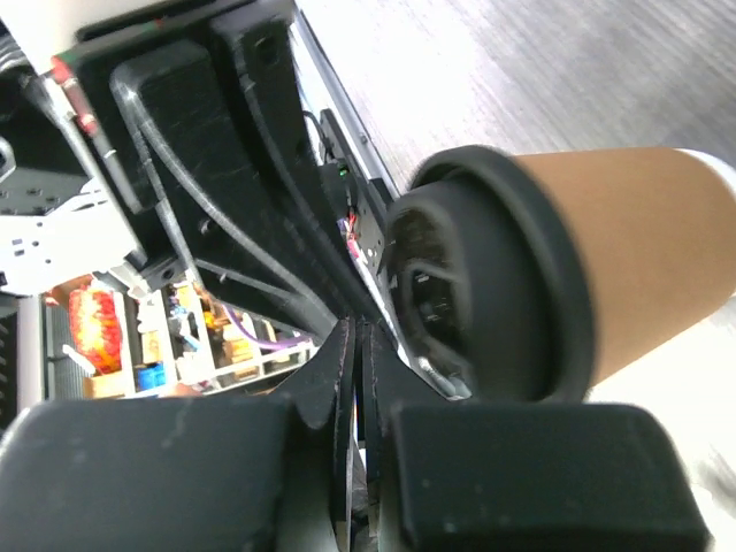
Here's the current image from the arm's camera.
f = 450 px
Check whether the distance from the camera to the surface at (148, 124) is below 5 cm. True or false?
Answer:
False.
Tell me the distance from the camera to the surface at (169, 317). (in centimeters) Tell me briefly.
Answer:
The surface at (169, 317) sits about 349.6 cm away.
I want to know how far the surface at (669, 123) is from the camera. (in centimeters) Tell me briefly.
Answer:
Looks like 15.9 cm.
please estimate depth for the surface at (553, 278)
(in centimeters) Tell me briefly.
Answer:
Depth: 10.3 cm.
